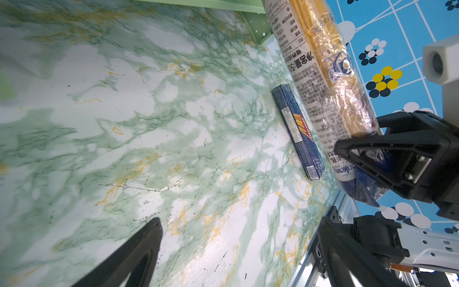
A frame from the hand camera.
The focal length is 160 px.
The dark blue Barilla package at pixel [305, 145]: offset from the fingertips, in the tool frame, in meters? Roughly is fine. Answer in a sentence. Using the gripper's own axes, the move from the fingertips to the dark blue Barilla package at pixel [305, 145] is 0.19 m to the right, 0.13 m down and 0.32 m forward.
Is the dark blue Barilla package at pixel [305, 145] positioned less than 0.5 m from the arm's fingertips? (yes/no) Yes.
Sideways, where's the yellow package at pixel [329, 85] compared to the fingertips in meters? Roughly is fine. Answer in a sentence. Compared with the fingertips, the yellow package at pixel [329, 85] sits off to the side by 0.09 m to the right.
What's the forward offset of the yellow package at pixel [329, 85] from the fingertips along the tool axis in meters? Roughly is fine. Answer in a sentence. For the fingertips to be even with the yellow package at pixel [329, 85], the arm must advance 0.11 m.
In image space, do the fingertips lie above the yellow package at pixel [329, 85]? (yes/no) No.
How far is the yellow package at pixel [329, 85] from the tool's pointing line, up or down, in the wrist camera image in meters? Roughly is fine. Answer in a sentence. In the gripper's own frame, the yellow package at pixel [329, 85]'s up/down displacement from the approach line is 0.06 m up.
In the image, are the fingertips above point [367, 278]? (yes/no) Yes.
